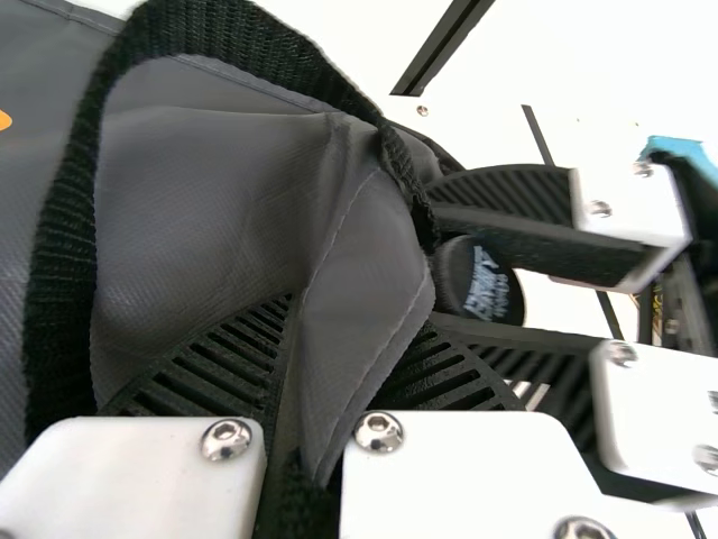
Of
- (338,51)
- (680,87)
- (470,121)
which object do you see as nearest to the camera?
(338,51)

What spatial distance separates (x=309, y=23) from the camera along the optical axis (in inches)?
13.48

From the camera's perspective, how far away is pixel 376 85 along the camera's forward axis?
1.417 feet

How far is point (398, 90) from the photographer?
0.45 meters

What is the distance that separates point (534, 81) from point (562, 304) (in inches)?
10.29

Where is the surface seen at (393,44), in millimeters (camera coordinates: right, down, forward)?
(30, -194, 388)

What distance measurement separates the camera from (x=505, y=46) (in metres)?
0.43

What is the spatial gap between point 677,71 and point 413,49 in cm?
42.3

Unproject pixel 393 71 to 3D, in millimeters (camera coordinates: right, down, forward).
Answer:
(33, -183, 419)

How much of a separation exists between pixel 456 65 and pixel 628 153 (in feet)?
1.14

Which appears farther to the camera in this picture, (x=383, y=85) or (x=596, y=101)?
(x=596, y=101)

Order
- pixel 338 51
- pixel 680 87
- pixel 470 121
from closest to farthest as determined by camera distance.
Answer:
1. pixel 338 51
2. pixel 470 121
3. pixel 680 87

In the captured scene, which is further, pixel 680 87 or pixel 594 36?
pixel 680 87

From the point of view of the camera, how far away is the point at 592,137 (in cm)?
59.8

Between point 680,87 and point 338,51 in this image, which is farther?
point 680,87

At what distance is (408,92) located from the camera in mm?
452

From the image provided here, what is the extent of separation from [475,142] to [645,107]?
368 mm

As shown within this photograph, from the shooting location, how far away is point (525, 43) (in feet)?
1.44

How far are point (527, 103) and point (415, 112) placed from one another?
18.6cm

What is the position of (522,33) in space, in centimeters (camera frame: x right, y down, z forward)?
(15.9, -22.4, 42.4)

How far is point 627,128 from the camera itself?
0.65m

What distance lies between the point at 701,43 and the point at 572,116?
0.16 metres

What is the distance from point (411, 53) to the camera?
0.40 metres
